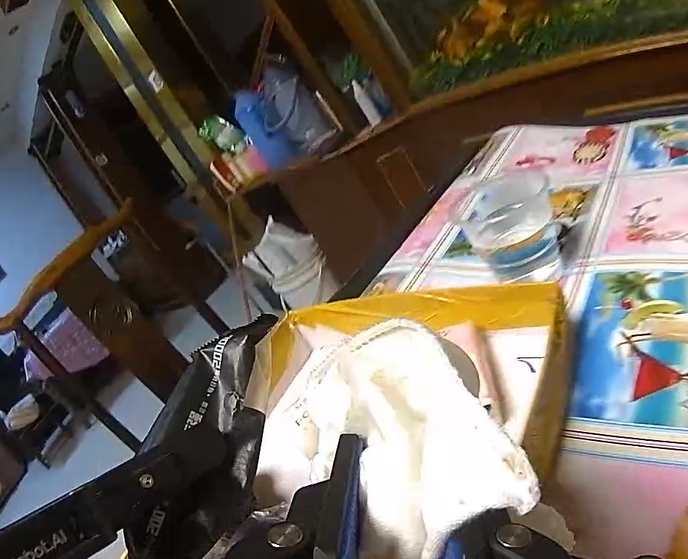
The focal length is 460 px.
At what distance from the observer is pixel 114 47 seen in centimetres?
193.4

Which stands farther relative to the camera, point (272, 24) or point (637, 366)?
point (272, 24)

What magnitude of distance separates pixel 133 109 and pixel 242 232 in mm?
2258

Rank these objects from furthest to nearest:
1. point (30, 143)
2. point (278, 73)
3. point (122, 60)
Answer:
point (30, 143) > point (122, 60) > point (278, 73)

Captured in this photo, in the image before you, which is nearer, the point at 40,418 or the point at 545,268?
the point at 545,268

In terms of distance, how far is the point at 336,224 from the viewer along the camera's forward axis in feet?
5.796

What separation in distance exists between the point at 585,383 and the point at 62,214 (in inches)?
201.92

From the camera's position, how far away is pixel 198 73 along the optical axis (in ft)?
6.661

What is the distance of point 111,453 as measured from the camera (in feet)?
8.200

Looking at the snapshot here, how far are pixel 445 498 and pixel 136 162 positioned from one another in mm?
4100

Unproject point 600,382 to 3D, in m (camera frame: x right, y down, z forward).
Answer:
(0.141, 0.055, 0.217)

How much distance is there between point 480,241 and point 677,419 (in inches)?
7.01

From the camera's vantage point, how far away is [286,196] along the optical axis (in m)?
1.834

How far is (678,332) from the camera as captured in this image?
207mm

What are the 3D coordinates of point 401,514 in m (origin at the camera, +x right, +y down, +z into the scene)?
(0.012, 0.054, 0.094)

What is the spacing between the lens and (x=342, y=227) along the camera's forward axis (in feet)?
5.758

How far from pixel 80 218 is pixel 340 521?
4947mm

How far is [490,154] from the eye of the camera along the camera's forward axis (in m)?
0.538

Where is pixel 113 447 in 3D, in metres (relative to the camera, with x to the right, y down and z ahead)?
(-1.535, 1.041, 2.541)

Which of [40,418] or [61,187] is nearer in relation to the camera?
[40,418]

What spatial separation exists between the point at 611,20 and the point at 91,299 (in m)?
1.479

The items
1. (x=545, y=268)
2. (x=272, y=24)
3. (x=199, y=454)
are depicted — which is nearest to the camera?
(x=199, y=454)

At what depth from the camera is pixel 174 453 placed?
6.09 inches
